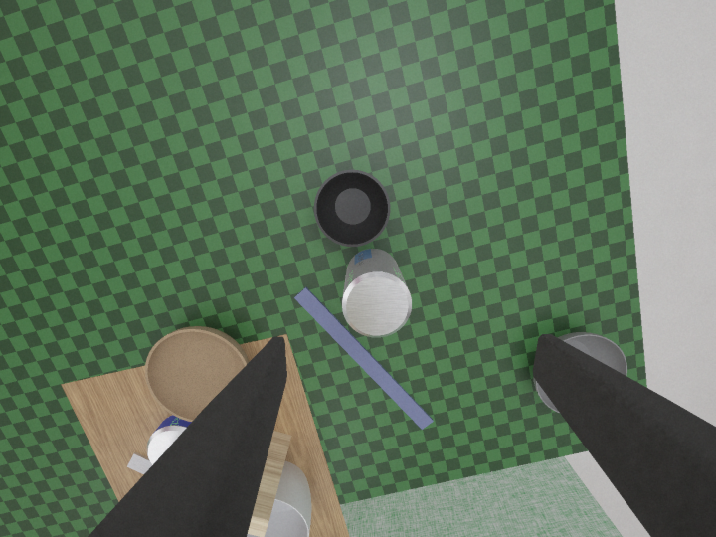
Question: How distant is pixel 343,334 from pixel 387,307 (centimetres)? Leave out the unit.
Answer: 15.0

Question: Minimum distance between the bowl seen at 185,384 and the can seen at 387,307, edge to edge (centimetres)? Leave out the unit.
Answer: 15.2

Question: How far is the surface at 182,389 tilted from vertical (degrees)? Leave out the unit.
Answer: 52

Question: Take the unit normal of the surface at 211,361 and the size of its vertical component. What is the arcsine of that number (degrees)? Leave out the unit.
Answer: 90

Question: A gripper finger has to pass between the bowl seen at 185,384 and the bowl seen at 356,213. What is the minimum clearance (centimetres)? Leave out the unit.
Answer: 17.7

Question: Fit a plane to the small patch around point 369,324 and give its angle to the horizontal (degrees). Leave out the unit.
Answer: 0

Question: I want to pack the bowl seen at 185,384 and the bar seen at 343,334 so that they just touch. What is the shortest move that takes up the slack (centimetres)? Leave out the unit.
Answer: 8.9

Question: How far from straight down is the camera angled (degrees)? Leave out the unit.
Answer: 14

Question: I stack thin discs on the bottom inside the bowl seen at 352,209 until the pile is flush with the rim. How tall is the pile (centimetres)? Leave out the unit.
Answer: 3.8

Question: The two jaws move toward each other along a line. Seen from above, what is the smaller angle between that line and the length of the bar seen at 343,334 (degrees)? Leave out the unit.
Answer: 49

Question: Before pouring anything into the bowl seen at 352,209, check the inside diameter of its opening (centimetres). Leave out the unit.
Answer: 7.8

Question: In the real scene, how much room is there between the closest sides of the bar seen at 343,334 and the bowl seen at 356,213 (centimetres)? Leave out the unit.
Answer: 8.0

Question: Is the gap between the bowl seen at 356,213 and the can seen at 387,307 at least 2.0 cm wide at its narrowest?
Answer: No.

